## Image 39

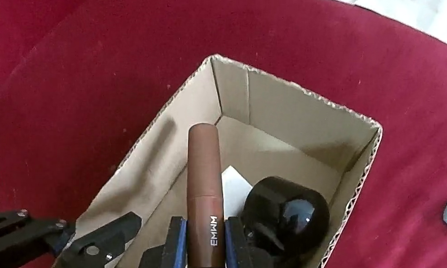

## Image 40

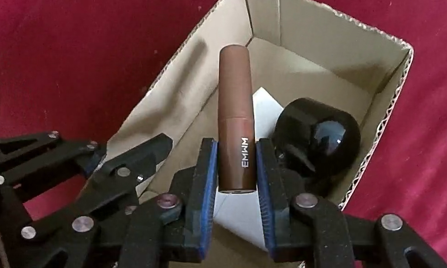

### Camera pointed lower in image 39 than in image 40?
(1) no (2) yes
1

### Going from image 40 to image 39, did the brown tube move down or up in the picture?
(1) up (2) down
2

